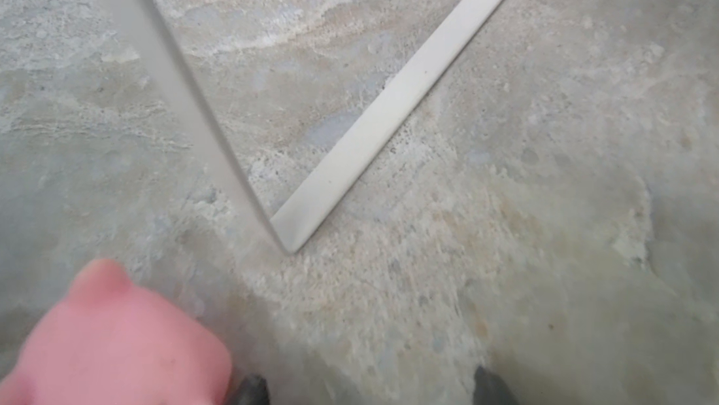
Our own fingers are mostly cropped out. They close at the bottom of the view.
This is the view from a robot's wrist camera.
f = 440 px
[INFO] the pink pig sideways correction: 5 centimetres to the left
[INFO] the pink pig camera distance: 8 centimetres
